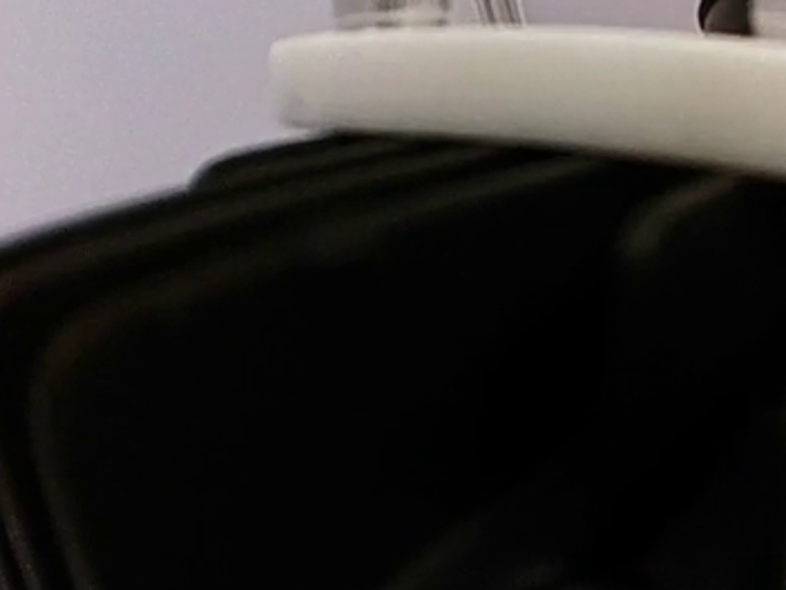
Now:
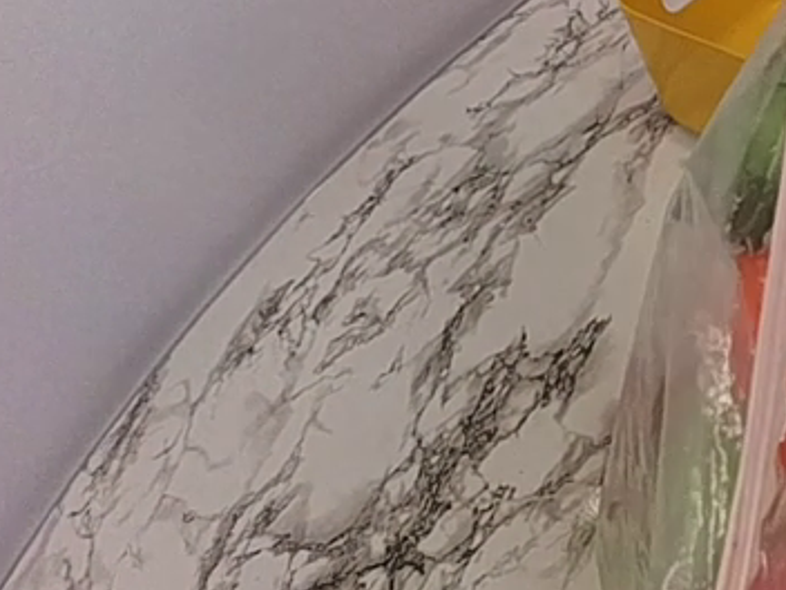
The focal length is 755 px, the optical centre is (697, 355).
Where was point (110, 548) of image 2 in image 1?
out of view
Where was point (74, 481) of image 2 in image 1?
out of view
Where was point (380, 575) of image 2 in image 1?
out of view
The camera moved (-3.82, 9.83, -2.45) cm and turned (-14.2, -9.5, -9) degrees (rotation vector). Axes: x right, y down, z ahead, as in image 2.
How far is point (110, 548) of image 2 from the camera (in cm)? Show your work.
Same point in image 1: out of view, so can't triangulate
Estimated depth ~ 45.0 cm
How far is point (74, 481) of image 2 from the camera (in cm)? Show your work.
Same point in image 1: out of view, so can't triangulate
Estimated depth ~ 48.8 cm
